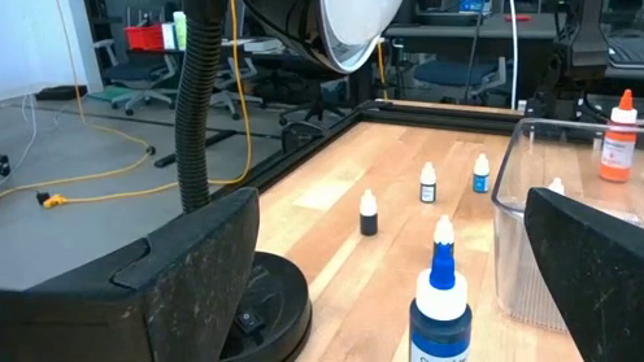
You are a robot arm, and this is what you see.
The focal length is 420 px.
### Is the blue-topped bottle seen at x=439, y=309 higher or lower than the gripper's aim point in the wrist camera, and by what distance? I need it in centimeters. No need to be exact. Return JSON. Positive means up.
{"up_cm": -10}

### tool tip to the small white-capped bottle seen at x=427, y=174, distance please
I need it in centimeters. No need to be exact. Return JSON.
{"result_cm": 42}

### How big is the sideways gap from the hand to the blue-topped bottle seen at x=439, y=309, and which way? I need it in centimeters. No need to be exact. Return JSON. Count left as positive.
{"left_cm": -3}

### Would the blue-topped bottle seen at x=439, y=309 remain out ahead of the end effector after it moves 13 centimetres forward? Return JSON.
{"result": false}

